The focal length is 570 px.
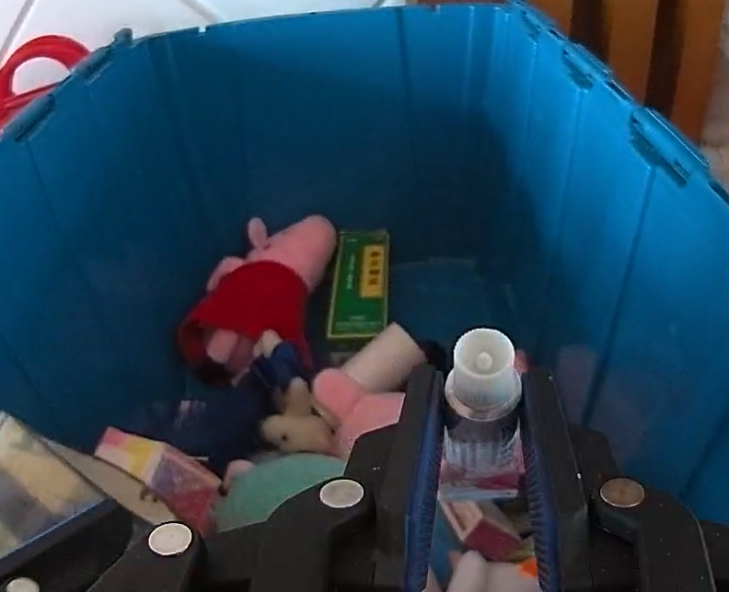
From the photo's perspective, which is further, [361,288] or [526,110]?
[361,288]

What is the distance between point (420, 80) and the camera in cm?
51.7

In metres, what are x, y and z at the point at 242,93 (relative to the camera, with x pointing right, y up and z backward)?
(-0.125, 0.191, -0.524)

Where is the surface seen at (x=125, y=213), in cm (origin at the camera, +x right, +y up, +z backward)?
(-20.1, 6.2, -44.2)

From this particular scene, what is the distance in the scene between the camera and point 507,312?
1.627ft

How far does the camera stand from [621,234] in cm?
26.6

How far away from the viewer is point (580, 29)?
66.1 cm

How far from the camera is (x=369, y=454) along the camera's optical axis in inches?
3.82

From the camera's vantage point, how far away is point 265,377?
0.44 m

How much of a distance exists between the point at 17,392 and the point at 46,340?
45mm

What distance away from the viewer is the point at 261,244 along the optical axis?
23.07 inches

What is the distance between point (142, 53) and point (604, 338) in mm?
465

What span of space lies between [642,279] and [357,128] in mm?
365

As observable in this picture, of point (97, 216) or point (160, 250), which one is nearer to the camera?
point (97, 216)

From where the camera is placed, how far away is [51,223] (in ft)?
1.10

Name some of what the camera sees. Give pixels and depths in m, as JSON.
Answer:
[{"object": "white cap", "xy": [484, 389], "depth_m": 0.110}, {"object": "bin", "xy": [723, 269], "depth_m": 0.182}]

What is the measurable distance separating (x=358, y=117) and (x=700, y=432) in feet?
1.43

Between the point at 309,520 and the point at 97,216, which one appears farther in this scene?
the point at 97,216
